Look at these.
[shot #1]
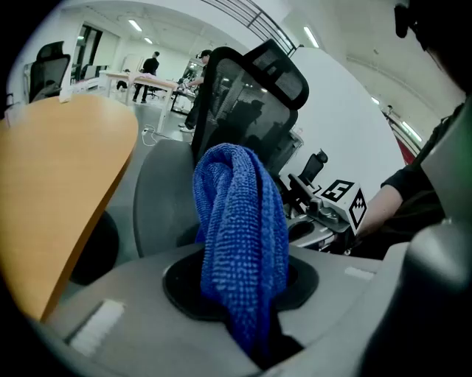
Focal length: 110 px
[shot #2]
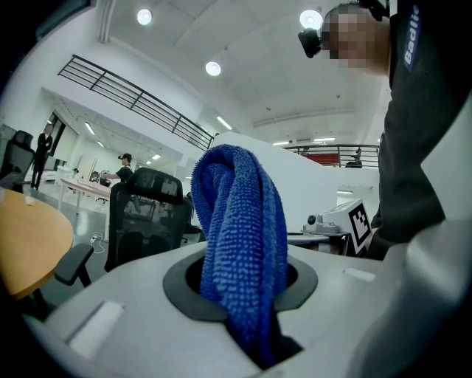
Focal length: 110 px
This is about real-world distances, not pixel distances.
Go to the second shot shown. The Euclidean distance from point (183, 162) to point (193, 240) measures 2.4 metres.
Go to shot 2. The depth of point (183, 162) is 3.4 metres.
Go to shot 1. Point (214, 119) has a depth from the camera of 0.4 metres.
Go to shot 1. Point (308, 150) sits 2.0 metres from the camera.
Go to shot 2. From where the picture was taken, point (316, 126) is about 4.7 metres away.
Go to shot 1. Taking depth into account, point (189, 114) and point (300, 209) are 2.9 metres apart.
